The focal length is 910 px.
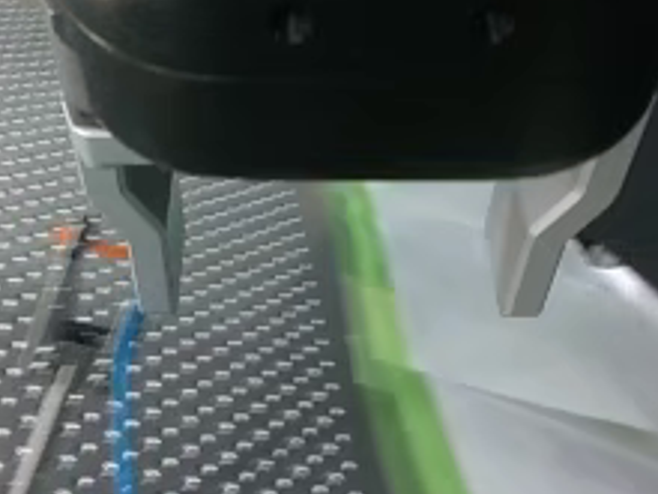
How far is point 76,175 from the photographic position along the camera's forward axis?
1.990 feet

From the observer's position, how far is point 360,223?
71.8 centimetres

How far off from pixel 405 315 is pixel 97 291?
22.1 centimetres

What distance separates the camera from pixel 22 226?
1.754 ft

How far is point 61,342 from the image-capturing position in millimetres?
289

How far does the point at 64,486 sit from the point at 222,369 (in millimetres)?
129

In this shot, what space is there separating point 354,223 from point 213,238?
5.65 inches

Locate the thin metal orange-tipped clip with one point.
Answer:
(100,247)

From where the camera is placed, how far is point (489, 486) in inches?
20.49

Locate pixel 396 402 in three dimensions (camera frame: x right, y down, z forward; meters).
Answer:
(0.040, 0.093, 0.546)

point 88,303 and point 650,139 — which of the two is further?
point 650,139

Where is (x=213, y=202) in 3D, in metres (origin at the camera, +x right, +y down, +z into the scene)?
(-0.083, -0.032, 0.651)

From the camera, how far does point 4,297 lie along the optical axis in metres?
0.48

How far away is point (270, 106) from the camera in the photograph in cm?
8.8

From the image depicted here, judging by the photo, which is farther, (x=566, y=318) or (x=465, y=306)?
(x=566, y=318)

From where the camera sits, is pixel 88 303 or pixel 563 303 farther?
pixel 563 303

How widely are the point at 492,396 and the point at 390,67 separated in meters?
0.54

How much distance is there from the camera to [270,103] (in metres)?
0.09
